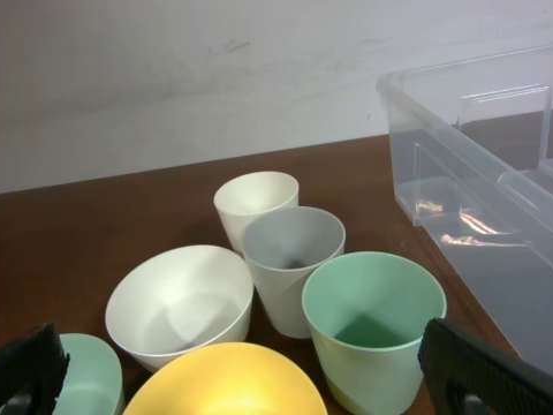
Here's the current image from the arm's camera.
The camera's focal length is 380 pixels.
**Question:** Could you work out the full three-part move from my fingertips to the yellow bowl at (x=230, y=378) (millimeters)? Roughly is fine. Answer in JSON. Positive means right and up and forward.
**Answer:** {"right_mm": -10, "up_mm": -136, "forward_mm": 100}

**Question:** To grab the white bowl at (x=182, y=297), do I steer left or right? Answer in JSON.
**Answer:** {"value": "left"}

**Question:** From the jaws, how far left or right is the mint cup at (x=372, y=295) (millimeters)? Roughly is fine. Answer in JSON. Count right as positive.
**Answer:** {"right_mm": 86}

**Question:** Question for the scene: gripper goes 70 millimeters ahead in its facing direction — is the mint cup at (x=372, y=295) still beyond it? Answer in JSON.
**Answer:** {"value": true}

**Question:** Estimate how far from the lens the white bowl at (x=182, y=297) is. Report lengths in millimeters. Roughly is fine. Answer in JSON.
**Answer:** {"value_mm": 357}

